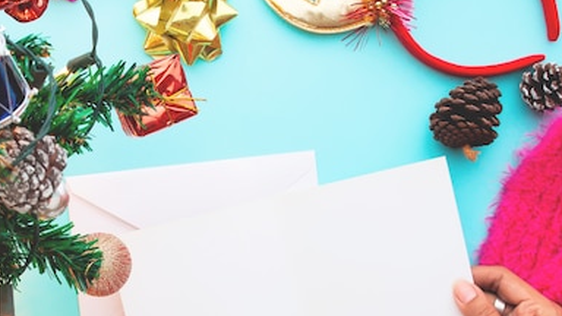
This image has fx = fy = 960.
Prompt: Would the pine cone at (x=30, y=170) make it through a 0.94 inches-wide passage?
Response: no

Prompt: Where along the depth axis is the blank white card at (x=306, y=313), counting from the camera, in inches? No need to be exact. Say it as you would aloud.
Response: thirty-one inches

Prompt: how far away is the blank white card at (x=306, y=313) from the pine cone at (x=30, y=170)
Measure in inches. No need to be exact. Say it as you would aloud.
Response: thirteen inches

